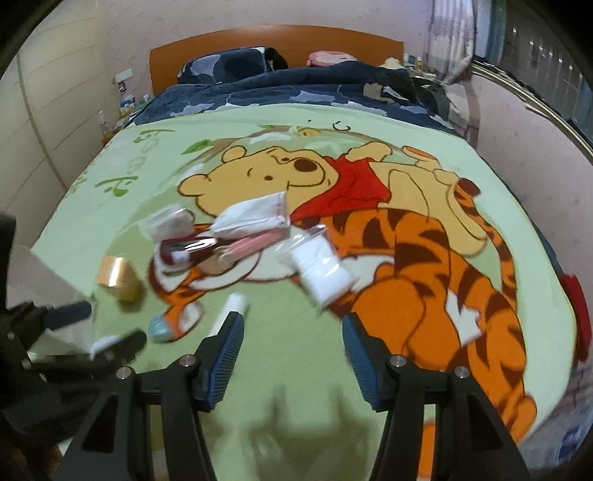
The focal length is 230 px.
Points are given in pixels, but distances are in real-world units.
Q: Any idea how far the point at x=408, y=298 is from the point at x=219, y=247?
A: 0.304m
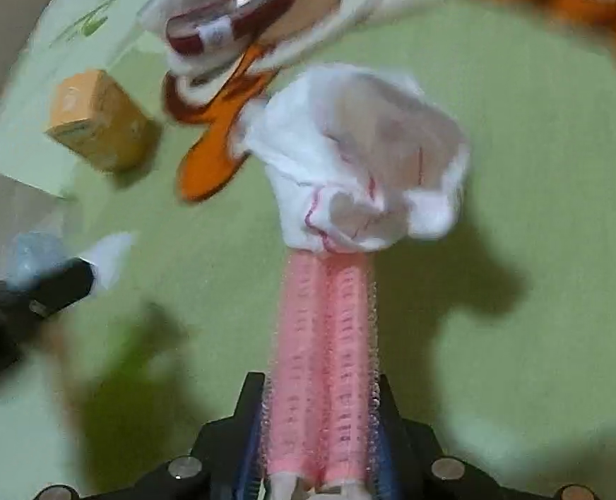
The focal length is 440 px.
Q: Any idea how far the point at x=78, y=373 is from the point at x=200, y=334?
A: 0.132m
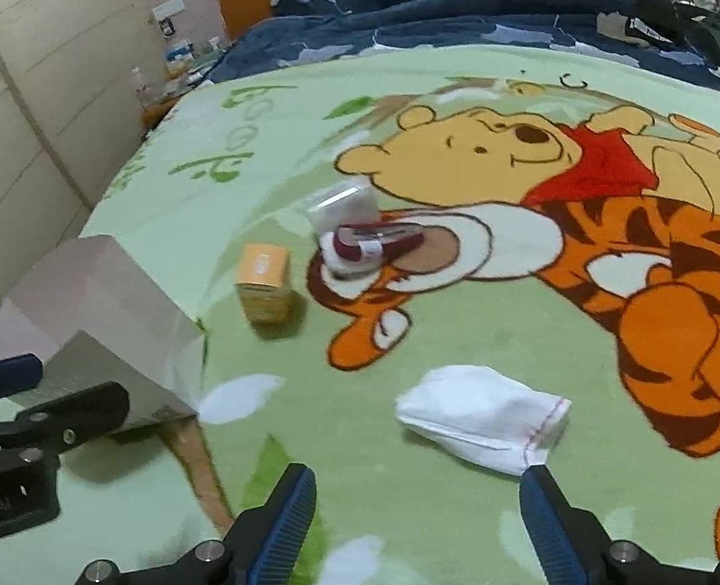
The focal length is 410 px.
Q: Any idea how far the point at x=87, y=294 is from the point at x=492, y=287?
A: 0.372m
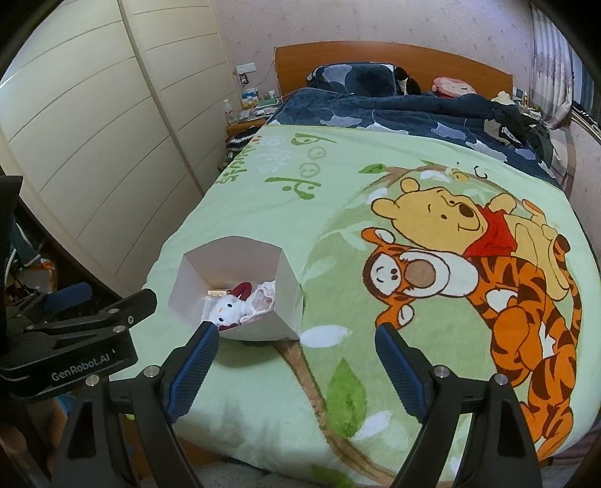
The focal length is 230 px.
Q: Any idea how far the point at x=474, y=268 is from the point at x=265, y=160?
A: 0.784m
